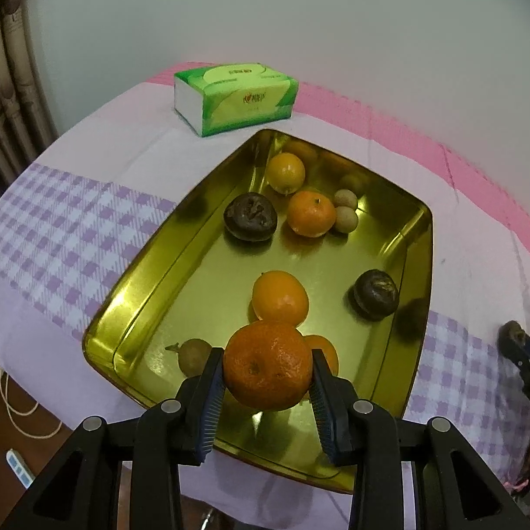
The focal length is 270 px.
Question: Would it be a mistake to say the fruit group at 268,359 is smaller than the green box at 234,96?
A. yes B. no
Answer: B.

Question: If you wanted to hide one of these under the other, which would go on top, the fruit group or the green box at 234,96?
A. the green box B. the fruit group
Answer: A.

